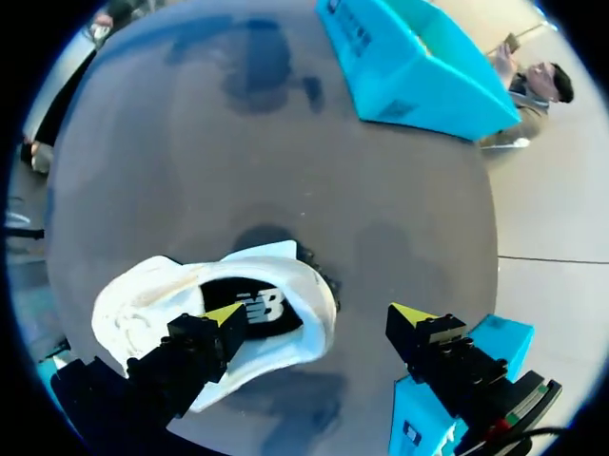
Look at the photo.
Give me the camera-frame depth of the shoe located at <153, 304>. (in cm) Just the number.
9.0
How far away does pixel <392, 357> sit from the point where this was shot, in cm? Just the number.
24.5
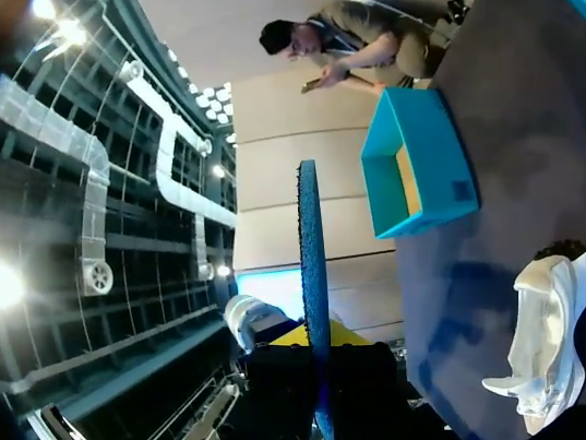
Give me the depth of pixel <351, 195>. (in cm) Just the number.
226.4
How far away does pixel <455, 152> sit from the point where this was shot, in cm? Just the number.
36.5
